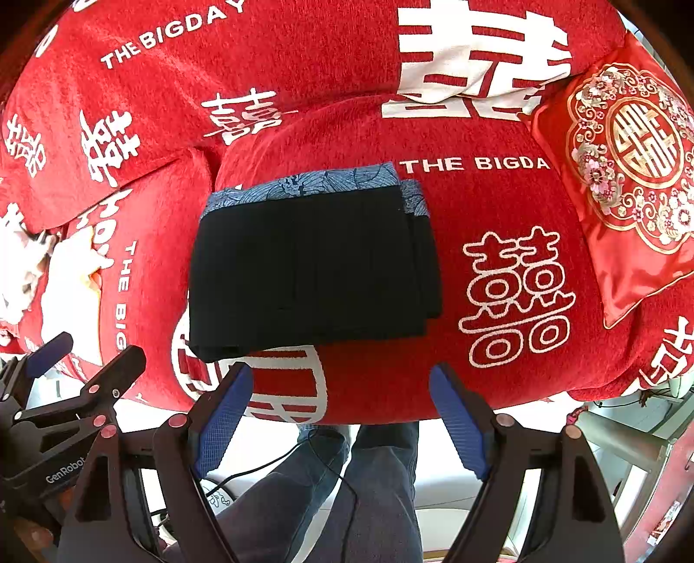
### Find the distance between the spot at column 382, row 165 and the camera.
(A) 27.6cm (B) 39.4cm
A

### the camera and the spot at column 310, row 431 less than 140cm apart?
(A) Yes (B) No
A

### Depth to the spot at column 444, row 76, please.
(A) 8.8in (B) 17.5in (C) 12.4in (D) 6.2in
C

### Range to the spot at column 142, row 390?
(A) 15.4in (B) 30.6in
A

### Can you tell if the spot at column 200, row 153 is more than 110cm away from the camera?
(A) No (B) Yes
A

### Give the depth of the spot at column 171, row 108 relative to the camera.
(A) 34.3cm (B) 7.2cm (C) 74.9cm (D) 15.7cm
A

